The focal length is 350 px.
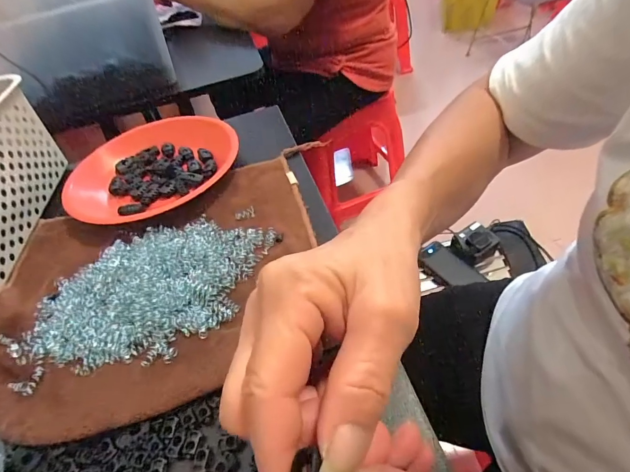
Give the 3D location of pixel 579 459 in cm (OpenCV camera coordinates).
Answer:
(18.8, 15.9, 25.2)

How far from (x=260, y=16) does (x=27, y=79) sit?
0.493 m

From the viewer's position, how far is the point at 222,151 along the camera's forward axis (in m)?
0.427

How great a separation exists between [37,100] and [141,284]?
18.87 inches

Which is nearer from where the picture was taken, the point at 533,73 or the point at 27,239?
the point at 533,73

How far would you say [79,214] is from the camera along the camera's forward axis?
0.350 m

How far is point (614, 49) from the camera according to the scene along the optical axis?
21.8cm

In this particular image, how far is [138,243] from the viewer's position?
0.319 m

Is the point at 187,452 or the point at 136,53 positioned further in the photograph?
the point at 136,53

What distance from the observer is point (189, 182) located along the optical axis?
0.391m

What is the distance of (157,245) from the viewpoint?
0.317 m

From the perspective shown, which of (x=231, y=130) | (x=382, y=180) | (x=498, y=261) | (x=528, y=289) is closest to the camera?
(x=528, y=289)

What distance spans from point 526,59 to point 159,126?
0.410 meters

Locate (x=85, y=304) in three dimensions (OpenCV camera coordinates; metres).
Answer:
(-0.187, 0.056, 0.289)

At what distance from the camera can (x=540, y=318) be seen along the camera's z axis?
1.025 feet

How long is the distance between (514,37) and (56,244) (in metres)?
2.648

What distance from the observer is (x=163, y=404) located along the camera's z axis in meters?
0.230

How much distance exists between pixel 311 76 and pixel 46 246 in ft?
2.202

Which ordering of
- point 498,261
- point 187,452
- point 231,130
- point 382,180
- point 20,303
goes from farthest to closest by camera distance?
1. point 382,180
2. point 498,261
3. point 231,130
4. point 20,303
5. point 187,452

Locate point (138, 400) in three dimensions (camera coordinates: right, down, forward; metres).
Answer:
(-0.116, 0.108, 0.233)

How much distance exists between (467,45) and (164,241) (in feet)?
7.280

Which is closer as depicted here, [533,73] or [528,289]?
[533,73]

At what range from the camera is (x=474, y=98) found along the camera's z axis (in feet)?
1.042
